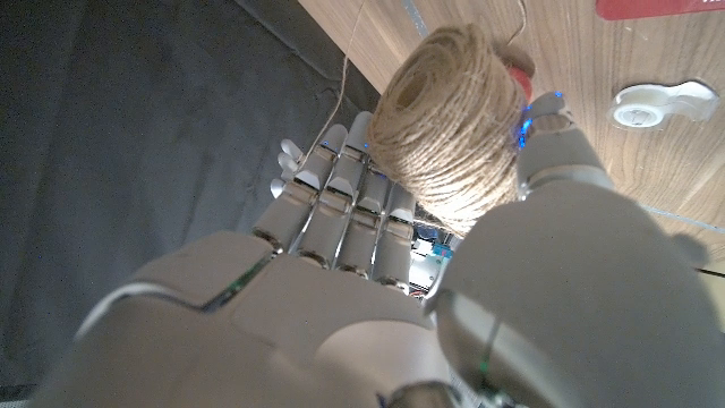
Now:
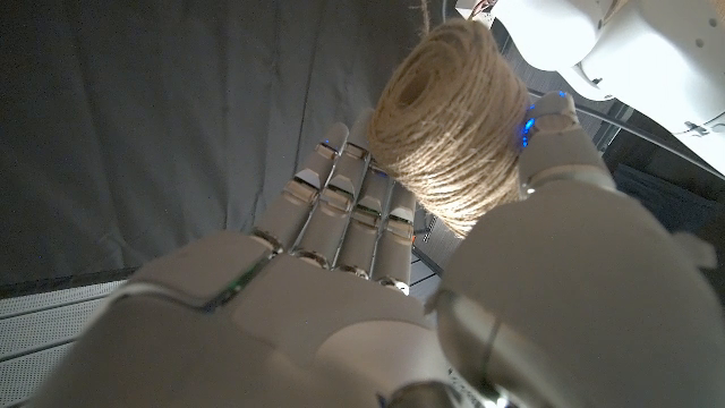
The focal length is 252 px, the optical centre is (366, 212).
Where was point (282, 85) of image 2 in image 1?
[258, 205]
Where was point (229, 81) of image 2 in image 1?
[204, 196]
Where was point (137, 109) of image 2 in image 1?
[92, 211]
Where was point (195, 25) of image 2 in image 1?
[185, 149]
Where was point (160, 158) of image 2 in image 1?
[98, 260]
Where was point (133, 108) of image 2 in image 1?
[88, 210]
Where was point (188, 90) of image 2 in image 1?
[157, 200]
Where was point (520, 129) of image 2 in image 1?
moved
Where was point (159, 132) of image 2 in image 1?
[108, 235]
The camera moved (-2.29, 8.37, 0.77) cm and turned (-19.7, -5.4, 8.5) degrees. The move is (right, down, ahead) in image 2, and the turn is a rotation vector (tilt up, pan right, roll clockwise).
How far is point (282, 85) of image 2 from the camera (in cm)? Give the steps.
Match in image 1: (258, 205)
Lens distortion: small, but non-square pixels can throw off triangulation
Depth by eye ≈ 57.5 cm
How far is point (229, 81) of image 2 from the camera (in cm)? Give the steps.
Match in image 1: (204, 196)
Lens distortion: small, but non-square pixels can throw off triangulation
Depth by eye ≈ 51.4 cm
